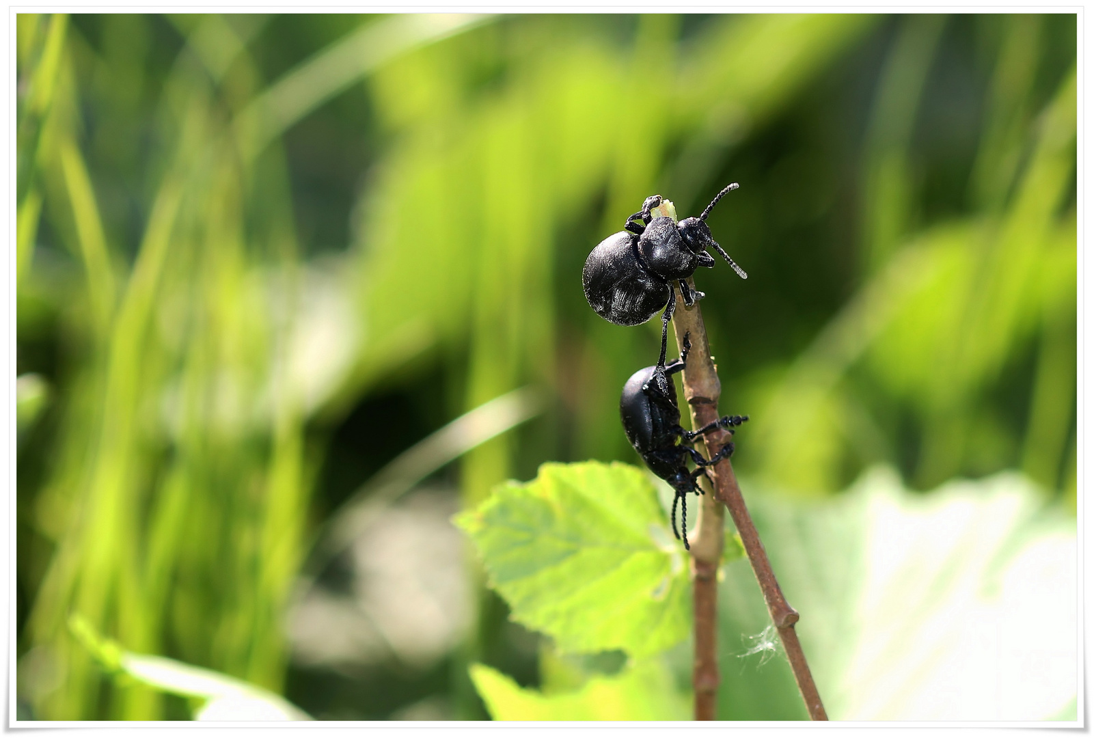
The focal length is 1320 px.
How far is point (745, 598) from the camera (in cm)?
17.4
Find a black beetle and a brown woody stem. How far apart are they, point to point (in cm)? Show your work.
Black beetle: pixel (665, 430), depth ≈ 11.9 cm
Brown woody stem: pixel (715, 536), depth ≈ 11.5 cm
Gap across the image ≈ 1.0 cm
Depth gap = 11.9 - 11.5 = 0.4 cm
Straight-line distance = sqrt(gap across the image^2 + depth gap^2) = sqrt(1.0^2 + 0.4^2) = 1.1 cm
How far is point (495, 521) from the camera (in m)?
0.130
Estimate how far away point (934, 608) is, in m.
0.173
